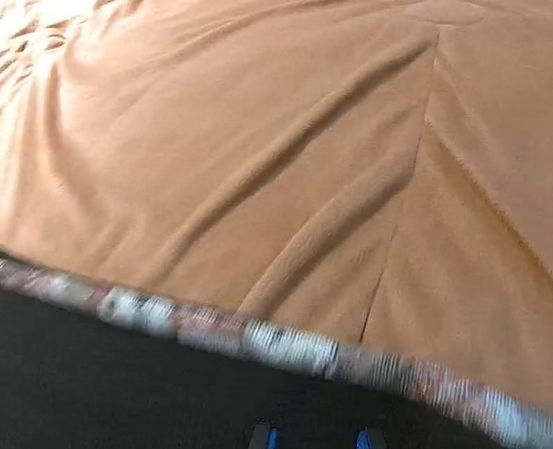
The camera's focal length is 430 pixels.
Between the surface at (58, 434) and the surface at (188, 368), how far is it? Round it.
0.06 metres
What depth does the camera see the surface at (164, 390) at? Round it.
0.15 metres
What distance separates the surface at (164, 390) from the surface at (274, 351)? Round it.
0.04 metres
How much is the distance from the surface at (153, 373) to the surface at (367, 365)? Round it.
0.08 metres
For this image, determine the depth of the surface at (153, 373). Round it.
0.15 metres
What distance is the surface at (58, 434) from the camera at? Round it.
0.14 metres
